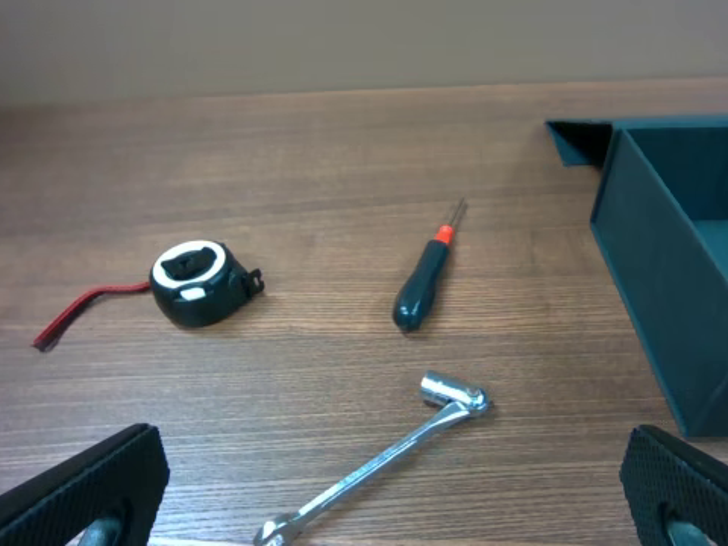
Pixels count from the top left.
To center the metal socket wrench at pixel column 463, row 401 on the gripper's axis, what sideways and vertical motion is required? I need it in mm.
You'd move 33 mm right and 95 mm down.
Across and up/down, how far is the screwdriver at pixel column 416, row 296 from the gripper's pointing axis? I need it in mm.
Shift 11 mm right and 70 mm down.
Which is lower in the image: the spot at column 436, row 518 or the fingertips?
In the image, the spot at column 436, row 518 appears lower than the fingertips.
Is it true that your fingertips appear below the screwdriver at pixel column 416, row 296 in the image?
Yes.
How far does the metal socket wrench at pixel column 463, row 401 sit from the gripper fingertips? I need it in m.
Approximately 0.160 m.
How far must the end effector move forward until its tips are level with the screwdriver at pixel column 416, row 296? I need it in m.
Around 0.190 m to go.
